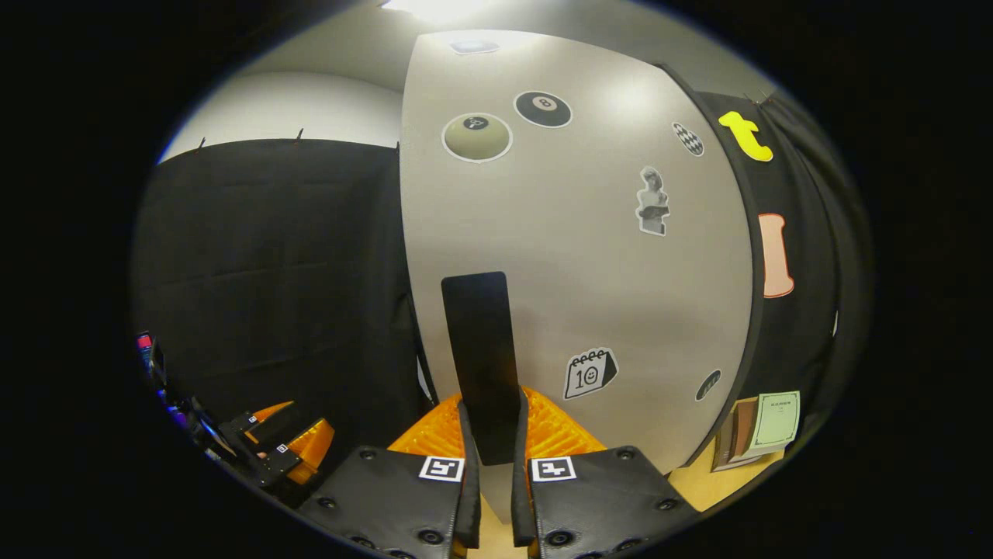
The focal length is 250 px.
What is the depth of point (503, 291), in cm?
10.5
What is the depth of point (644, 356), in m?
0.148
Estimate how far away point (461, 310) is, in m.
0.103
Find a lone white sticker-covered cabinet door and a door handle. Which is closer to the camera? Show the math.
Lone white sticker-covered cabinet door: pixel (574, 257), depth ≈ 14.3 cm
Door handle: pixel (479, 353), depth ≈ 10.4 cm
Compare the depths: 10.4 < 14.3
Answer: door handle
